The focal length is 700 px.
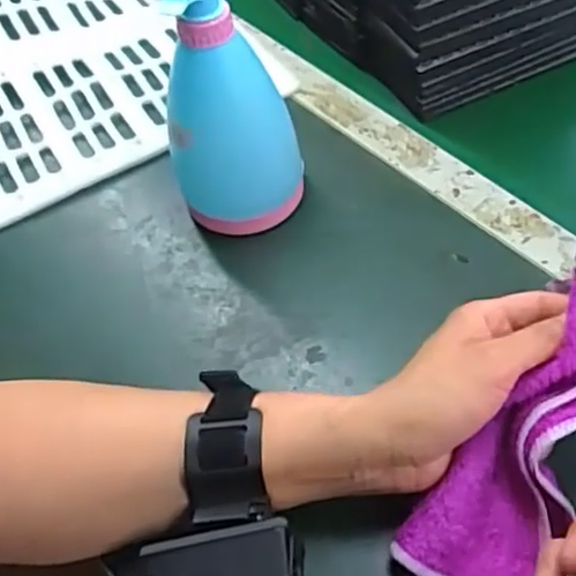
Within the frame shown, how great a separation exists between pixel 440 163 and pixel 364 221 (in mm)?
79

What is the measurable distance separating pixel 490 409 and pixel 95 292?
0.267m

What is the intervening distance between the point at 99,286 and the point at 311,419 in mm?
198

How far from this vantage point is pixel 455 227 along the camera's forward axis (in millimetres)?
473

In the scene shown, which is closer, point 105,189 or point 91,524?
point 91,524

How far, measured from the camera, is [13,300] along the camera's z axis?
0.480 meters

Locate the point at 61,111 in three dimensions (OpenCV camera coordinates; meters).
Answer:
(-0.170, -0.139, 0.576)

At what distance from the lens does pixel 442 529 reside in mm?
337

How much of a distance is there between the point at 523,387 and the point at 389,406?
69mm

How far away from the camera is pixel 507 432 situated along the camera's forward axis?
1.136 feet

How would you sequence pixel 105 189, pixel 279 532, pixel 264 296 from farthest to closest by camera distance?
pixel 105 189 → pixel 264 296 → pixel 279 532

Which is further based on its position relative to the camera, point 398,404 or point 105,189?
point 105,189

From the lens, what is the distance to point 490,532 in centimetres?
35.0

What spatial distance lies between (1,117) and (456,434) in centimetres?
42.9

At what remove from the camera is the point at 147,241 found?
19.51 inches

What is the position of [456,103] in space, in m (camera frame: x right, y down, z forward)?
(0.138, -0.151, 0.547)

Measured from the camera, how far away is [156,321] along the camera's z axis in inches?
18.07

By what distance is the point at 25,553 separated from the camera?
1.211ft

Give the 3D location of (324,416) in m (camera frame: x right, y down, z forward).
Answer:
(0.020, 0.060, 0.342)

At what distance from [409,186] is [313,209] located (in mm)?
72

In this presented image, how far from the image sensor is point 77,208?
0.520 m

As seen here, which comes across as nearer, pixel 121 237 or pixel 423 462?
pixel 423 462

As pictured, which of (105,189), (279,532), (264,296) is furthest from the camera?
(105,189)
